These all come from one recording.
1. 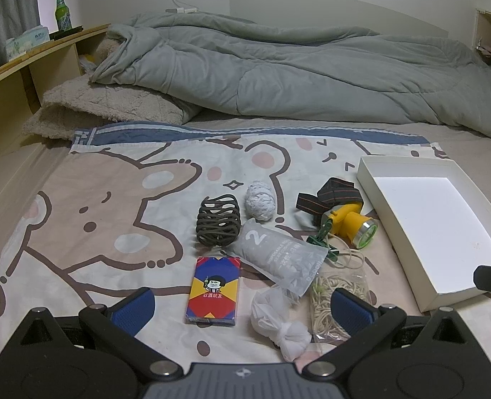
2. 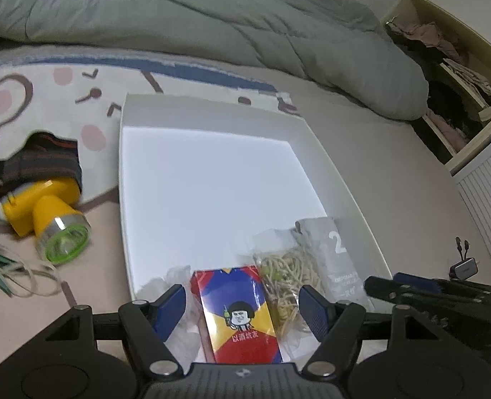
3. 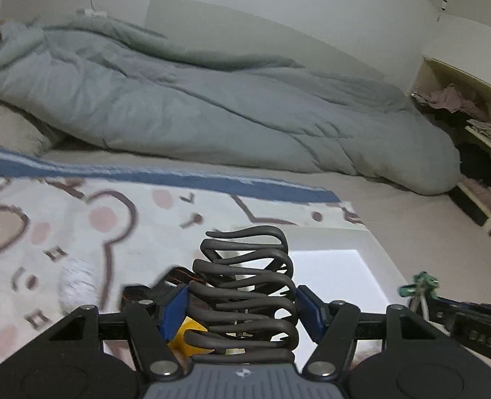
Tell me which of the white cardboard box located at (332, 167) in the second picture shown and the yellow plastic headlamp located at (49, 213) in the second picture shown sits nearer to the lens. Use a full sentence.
When the white cardboard box located at (332, 167) in the second picture shown and the yellow plastic headlamp located at (49, 213) in the second picture shown are compared by distance to the camera, the closer is the yellow plastic headlamp.

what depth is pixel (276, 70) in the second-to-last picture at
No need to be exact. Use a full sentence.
Pixel (276, 70) in the second-to-last picture is at a depth of 677 mm.

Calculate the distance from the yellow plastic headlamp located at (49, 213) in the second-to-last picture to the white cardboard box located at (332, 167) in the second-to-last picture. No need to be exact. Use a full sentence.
The real-world distance between the yellow plastic headlamp located at (49, 213) in the second-to-last picture and the white cardboard box located at (332, 167) in the second-to-last picture is approximately 342 mm.

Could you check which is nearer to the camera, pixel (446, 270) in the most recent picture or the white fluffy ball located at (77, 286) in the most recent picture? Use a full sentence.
Of the white fluffy ball located at (77, 286) in the most recent picture and pixel (446, 270) in the most recent picture, the one nearer the lens is the white fluffy ball located at (77, 286) in the most recent picture.

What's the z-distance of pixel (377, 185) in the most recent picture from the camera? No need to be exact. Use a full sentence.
From the look of it, pixel (377, 185) in the most recent picture is 850 mm from the camera.

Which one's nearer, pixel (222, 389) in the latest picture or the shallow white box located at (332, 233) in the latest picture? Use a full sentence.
For pixel (222, 389) in the latest picture versus the shallow white box located at (332, 233) in the latest picture, closer to the camera is pixel (222, 389) in the latest picture.

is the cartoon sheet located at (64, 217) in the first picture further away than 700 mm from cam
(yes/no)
No.

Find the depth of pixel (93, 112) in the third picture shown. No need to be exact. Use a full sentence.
From where the picture was taken, pixel (93, 112) in the third picture shown is about 493 mm away.

